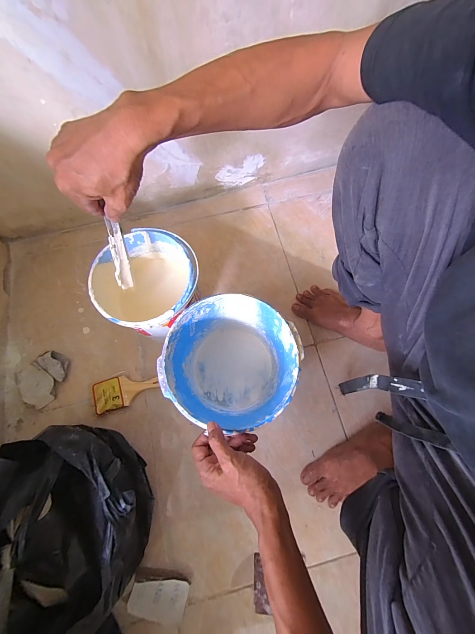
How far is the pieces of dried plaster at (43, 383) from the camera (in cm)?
55.2
